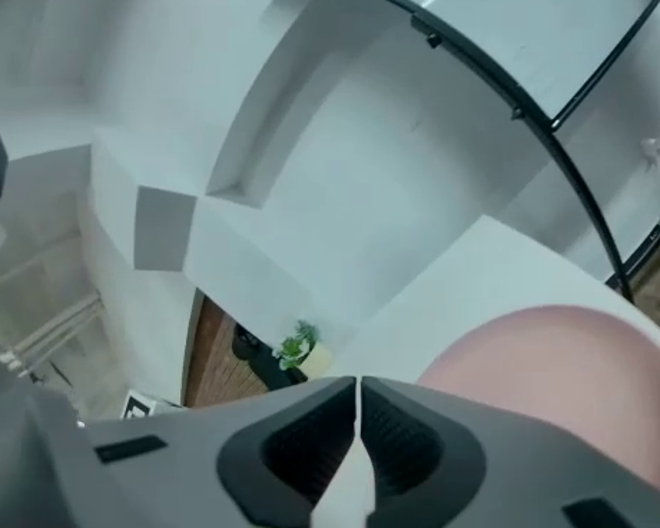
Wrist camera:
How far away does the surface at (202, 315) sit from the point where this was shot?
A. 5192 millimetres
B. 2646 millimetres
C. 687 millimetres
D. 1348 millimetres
D
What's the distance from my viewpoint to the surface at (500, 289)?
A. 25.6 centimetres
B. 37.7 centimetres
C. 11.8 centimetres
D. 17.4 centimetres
A
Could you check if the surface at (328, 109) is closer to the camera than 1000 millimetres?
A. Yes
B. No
A
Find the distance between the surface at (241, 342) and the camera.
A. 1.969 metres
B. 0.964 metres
B
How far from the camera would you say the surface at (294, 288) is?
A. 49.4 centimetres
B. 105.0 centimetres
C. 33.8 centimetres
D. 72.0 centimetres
D
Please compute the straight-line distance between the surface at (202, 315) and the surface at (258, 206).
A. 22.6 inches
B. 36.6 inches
B
